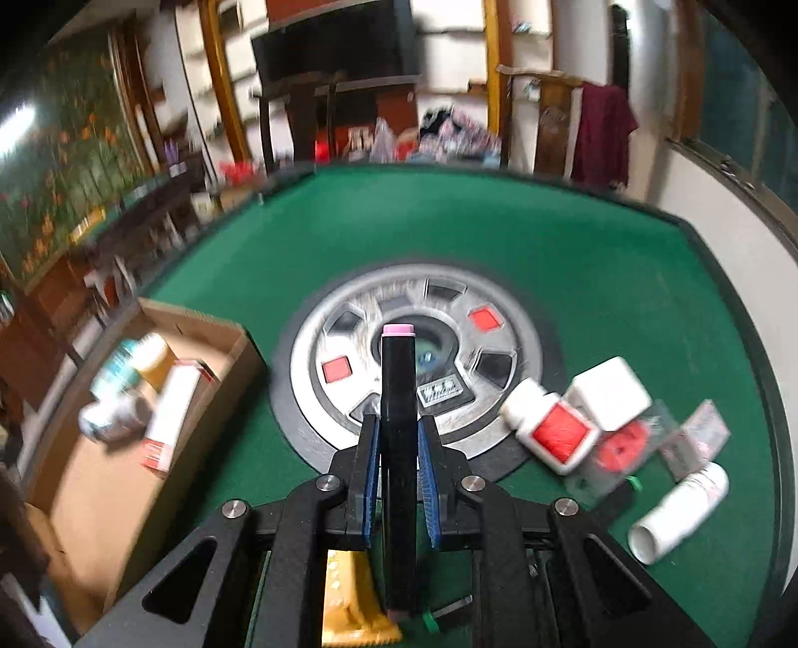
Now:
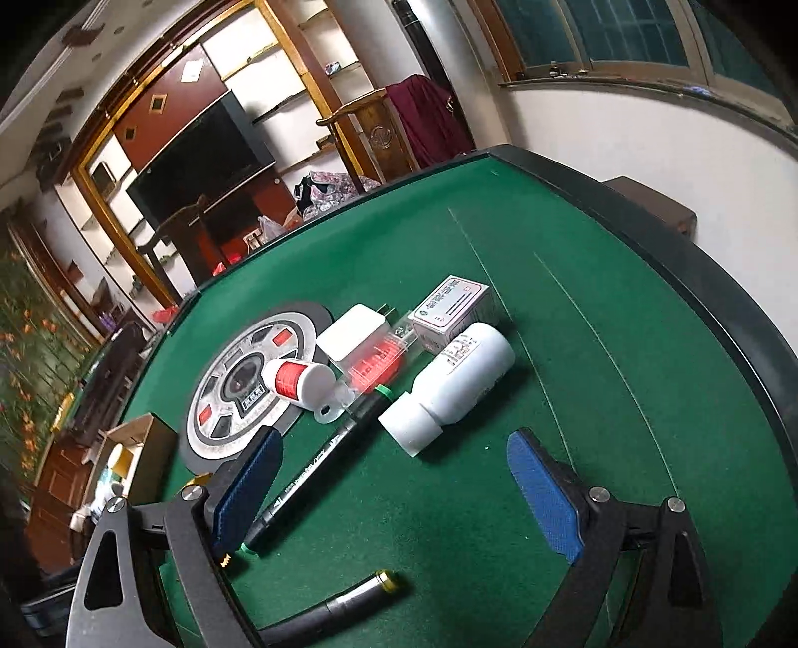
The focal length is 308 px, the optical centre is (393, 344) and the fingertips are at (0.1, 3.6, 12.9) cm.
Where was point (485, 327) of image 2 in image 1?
[722, 474]
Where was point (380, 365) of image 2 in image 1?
[632, 450]
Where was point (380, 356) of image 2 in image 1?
[632, 439]
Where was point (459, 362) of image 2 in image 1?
[709, 502]
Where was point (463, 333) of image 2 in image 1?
[706, 469]
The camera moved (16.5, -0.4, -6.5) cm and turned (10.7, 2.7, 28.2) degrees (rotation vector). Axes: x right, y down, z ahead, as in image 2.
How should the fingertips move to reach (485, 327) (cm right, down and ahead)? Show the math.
Same point in image 1: (722, 474)
Lens distortion: too large to triangulate
Estimated depth: about 16.4 cm
Right of the camera = (x - centre x) * depth / focal length = (485 - 393) * 16.4 / 308 = 4.9 cm
Down from the camera = (y - centre y) * depth / focal length = (327 - 344) * 16.4 / 308 = -0.9 cm
From the fingertips = (right, down, depth) - fingertips = (4.9, -0.9, 16.4) - (0.1, 3.6, 12.9) = (4.8, -4.5, 3.5) cm
If I closed now, would that point be between the fingertips? no
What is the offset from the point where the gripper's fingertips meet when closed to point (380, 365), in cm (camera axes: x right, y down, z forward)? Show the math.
Same point in image 1: (632, 450)
Lens distortion: too large to triangulate
Estimated depth: about 20.7 cm
Right of the camera = (x - centre x) * depth / focal length = (380 - 393) * 20.7 / 308 = -0.9 cm
Down from the camera = (y - centre y) * depth / focal length = (365 - 344) * 20.7 / 308 = 1.4 cm
From the fingertips = (right, down, depth) - fingertips = (-0.9, 1.4, 20.7) - (0.1, 3.6, 12.9) = (-1.0, -2.2, 7.8) cm
If I closed now, would that point be between the fingertips? no
